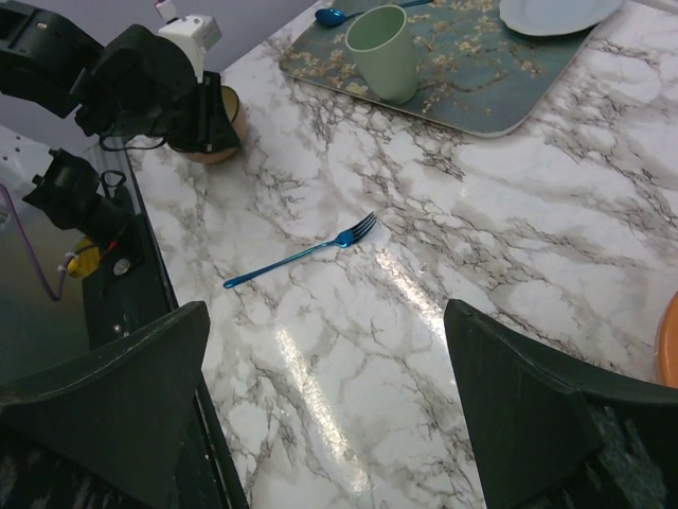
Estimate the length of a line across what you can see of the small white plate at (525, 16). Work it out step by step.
Real size ≈ 12.7 cm
Edges: (500, 18), (607, 18)
Size in pixels = 607 - 500 = 107 px
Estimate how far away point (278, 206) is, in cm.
57.0
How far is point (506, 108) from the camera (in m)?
0.504
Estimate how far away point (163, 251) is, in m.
0.612
